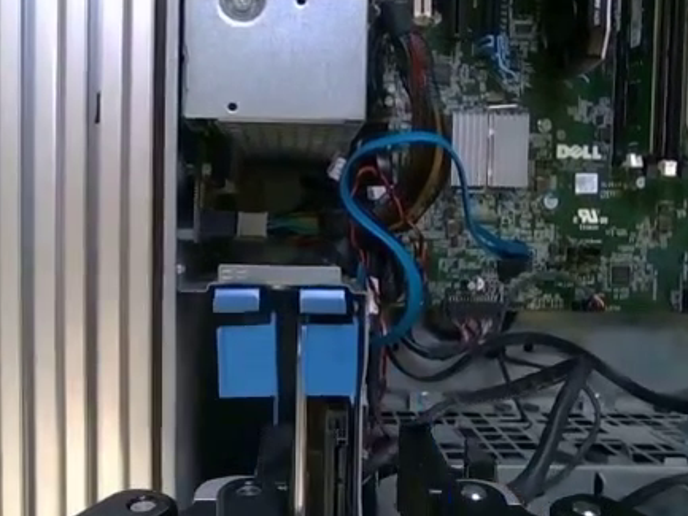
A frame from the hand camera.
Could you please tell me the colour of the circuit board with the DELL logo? Green
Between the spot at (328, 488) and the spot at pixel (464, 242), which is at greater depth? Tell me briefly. The spot at pixel (464, 242), I'd say.
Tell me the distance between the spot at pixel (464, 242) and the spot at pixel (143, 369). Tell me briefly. The distance is about 20.5 cm.
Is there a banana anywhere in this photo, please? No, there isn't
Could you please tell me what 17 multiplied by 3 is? 17 multiplied by 3 is 51.
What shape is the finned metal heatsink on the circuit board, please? Roughly square
